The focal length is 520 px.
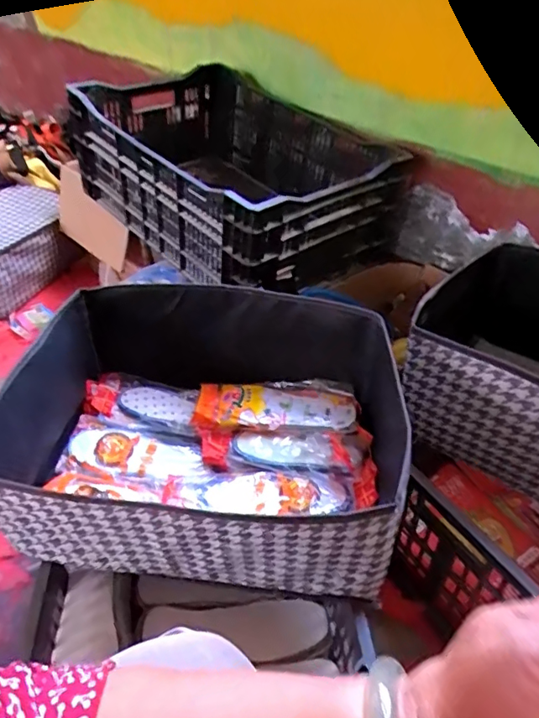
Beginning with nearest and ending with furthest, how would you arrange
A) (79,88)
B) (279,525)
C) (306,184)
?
(279,525), (79,88), (306,184)

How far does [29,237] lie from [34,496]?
1132 mm

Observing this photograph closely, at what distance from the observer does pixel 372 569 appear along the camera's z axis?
497 mm

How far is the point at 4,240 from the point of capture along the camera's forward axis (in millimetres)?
1330

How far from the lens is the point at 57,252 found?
4.787ft

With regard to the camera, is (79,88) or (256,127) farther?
(256,127)

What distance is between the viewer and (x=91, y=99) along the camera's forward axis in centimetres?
103.1

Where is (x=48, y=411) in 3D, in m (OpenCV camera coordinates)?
(-0.264, 0.063, 0.624)

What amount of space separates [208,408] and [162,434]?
0.08 m

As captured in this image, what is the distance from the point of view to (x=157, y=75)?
125.5 centimetres

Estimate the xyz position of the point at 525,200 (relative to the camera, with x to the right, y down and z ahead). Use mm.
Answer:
(447, -278, 914)

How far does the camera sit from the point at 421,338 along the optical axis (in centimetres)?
64.3

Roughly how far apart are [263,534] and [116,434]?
33.0 centimetres

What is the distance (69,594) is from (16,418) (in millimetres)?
214

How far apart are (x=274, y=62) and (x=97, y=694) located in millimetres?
1164

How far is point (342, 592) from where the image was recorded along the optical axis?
1.744 ft

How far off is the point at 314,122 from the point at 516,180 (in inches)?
16.99

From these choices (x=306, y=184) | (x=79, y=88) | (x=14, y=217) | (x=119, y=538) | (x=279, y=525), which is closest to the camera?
(x=279, y=525)

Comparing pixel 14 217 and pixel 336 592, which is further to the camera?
pixel 14 217

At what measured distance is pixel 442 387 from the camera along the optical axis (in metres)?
0.65

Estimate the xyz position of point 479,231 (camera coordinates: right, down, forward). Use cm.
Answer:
(40.3, -24.4, 100.3)

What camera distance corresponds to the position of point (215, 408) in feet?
2.35
